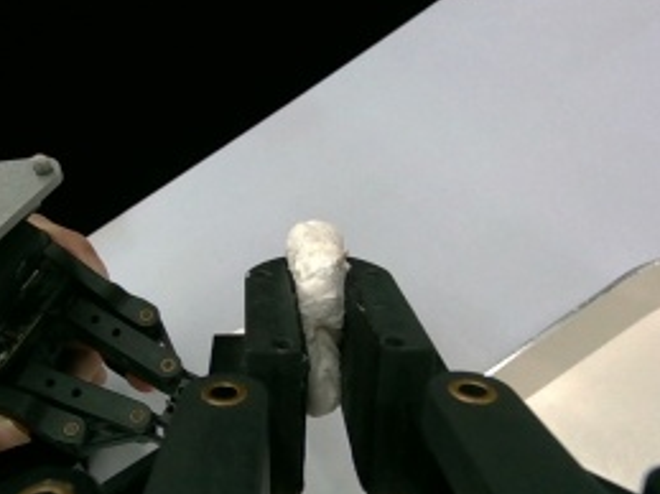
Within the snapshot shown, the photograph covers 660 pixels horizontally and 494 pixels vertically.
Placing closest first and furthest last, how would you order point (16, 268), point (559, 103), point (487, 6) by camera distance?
1. point (16, 268)
2. point (559, 103)
3. point (487, 6)

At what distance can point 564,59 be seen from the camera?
360 millimetres

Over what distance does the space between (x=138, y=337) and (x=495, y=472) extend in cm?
16.3

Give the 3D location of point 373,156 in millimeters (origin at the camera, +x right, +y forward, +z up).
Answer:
(27, 372, 59)

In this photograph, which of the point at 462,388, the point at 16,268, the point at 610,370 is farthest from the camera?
the point at 610,370

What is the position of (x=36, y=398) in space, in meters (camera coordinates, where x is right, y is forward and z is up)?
(-0.100, 0.177, -0.052)

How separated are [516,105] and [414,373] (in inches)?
11.96

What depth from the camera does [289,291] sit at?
3.74 inches

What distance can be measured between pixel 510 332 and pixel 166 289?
0.219 m

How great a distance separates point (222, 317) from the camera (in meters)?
0.316

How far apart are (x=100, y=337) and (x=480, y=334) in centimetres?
15.4

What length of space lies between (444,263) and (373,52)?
273 mm

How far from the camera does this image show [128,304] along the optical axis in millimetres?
200

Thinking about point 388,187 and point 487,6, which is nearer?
point 388,187

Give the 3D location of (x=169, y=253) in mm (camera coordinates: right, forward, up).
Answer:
(-116, 390, -5)

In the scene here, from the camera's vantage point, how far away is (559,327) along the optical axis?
0.209 meters

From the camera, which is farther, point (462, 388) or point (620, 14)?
point (620, 14)

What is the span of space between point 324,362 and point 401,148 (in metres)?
0.288

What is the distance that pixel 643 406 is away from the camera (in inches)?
7.63

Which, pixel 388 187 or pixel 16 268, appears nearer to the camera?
pixel 16 268

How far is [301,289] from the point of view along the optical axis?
0.100 m

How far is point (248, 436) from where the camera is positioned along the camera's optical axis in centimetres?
6.0

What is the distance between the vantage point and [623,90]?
31.8 centimetres
